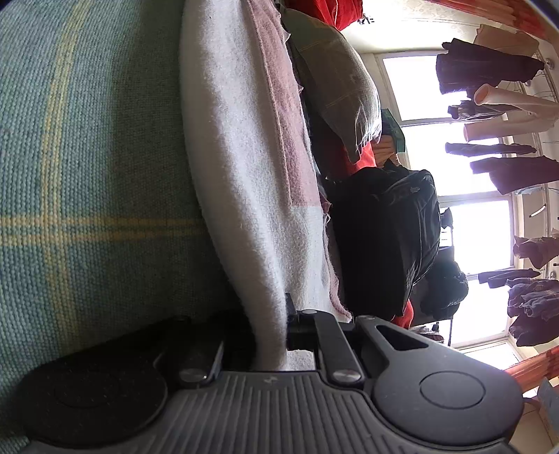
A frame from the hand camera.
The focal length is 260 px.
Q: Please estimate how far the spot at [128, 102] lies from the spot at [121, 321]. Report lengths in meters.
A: Straight line: 0.070 meters.
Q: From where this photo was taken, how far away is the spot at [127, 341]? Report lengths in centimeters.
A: Somewhere near 6.6 centimeters.
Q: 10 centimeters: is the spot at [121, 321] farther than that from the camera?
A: No.
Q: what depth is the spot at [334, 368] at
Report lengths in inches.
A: About 2.4 inches.
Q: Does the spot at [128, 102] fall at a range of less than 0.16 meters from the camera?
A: Yes.
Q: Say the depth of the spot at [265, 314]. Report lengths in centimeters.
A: Around 9.0 centimeters.
